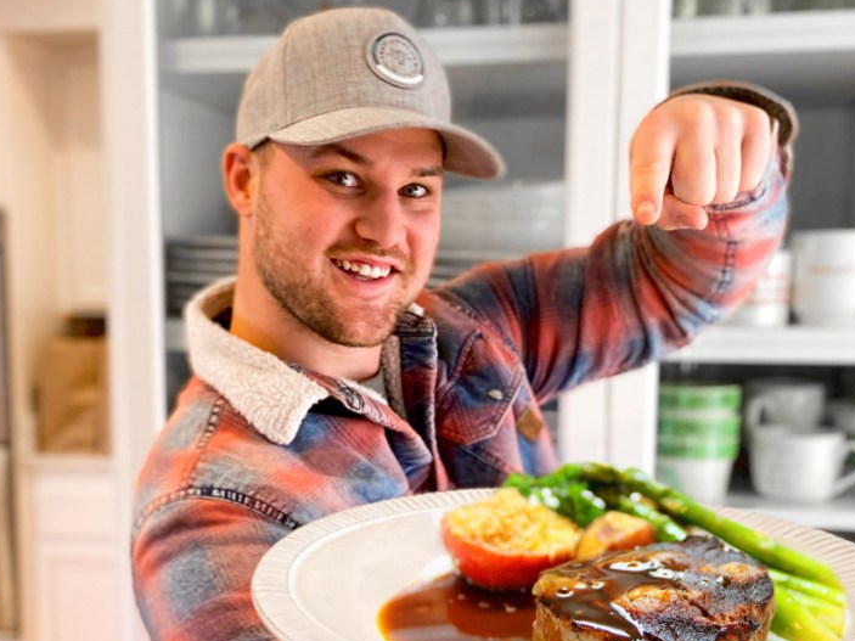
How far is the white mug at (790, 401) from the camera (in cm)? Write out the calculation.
Edges: (744, 403), (825, 405)
Actual size ≈ 12.0 cm
Size in the image = √((825 − 744)² + (405 − 403)²) = 81 px
Focal length ≈ 900 px
Distance from the camera = focal length × actual size ÷ size in the image = 900 × 12.0 ÷ 81 = 133.3 cm
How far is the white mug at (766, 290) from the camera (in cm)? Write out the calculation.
Edges: (788, 249), (737, 325)
Actual size ≈ 12.8 cm
Size in the image = √((788 − 737)² + (325 − 249)²) = 92 px
Distance from the camera = focal length × actual size ÷ size in the image = 900 × 12.8 ÷ 92 = 125.2 cm
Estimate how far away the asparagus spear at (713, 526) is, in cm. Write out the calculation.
Edges: (585, 463), (840, 583)
Actual size ≈ 19.1 cm
Size in the image = √((840 − 585)² + (583 − 463)²) = 282 px
Distance from the camera = focal length × actual size ÷ size in the image = 900 × 19.1 ÷ 282 = 61.0 cm
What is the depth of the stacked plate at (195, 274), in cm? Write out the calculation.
Edges: (177, 237), (177, 318)
Actual size ≈ 11.2 cm
Size in the image = 318 − 237 = 81 px
Distance from the camera = focal length × actual size ÷ size in the image = 900 × 11.2 ÷ 81 = 124.4 cm
